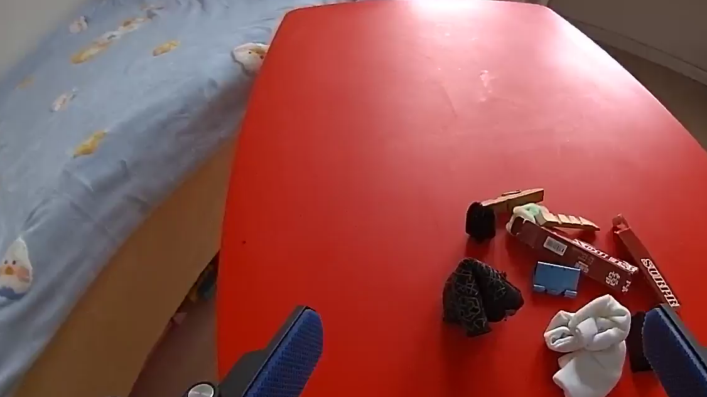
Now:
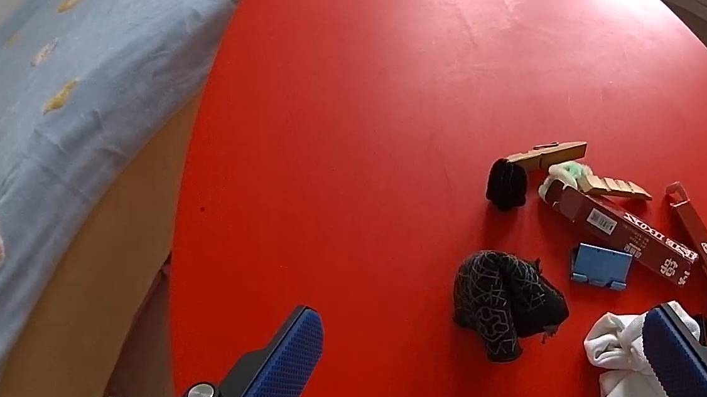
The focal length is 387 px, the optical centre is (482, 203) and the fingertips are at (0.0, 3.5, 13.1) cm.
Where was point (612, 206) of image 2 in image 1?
[563, 234]
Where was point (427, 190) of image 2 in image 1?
[421, 230]
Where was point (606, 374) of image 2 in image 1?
[563, 356]
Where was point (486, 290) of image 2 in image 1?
[463, 284]
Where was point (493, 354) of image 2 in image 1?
[469, 331]
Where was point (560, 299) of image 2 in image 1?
[517, 292]
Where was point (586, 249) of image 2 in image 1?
[543, 266]
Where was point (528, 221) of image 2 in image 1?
[498, 249]
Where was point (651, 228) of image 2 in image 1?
[596, 250]
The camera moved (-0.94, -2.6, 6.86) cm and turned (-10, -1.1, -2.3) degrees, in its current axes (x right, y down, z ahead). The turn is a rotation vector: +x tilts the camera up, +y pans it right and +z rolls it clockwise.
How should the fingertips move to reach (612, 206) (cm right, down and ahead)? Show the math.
Same point in image 1: (563, 234)
Lens distortion: too large to triangulate
Estimated depth ~ 22.0 cm
Right of the camera ~ 7.7 cm
Down from the camera ~ 0.1 cm
From the fingertips = (right, down, depth) - fingertips = (7.7, 0.1, 22.0) - (0.0, 3.5, 13.1) = (7.7, -3.4, 8.9) cm
Is that point where the fingertips would close? no
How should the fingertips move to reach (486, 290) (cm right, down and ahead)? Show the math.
Same point in image 1: (463, 284)
Lens distortion: small
Corrected for the turn = (463, 284) rotated by (10, 1.1, 2.3) degrees = (469, 215)
Disparity in y = 215 - 290 = -75 px
Pixels from centre = 215 - 203 = 12 px
Depth = (focal length * move down - pixels from centre * move ahead) / disparity = (387 * (-2.6) - 12 * 6.86) / (-75) = (-1006.2 - 82.32) / (-75) = -1088.52 / (-75) = 14.5 cm
Right of the camera = (x - centre x) * depth / focal length = (486 - 482) * 14.5 / 387 = 0.1 cm
Down from the camera = (y - centre y) * depth / focal length = (290 - 203) * 14.5 / 387 = 3.3 cm
From the fingertips = (right, down, depth) - fingertips = (0.1, 3.3, 14.5) - (0.0, 3.5, 13.1) = (0.1, -0.2, 1.4) cm
Is that point where the fingertips would close? maybe
